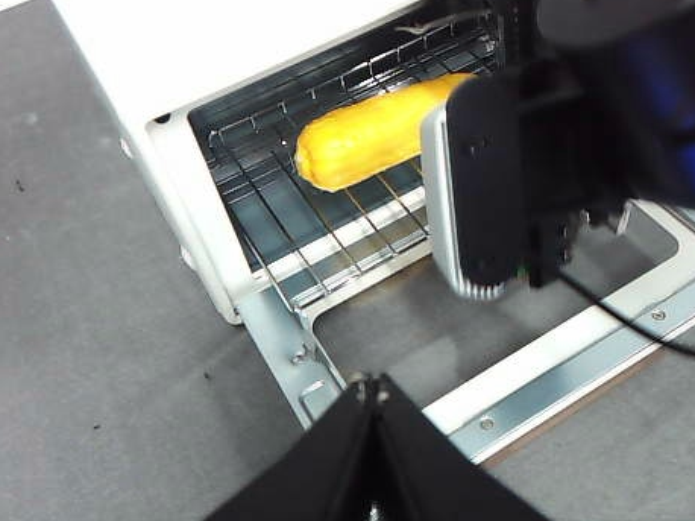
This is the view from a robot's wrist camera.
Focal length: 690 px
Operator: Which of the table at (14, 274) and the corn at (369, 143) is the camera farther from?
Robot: table
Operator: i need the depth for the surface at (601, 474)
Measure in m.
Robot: 0.381
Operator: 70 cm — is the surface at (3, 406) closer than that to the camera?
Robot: yes
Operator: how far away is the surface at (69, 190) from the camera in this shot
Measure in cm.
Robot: 56.5
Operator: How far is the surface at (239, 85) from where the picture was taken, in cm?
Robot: 31.6
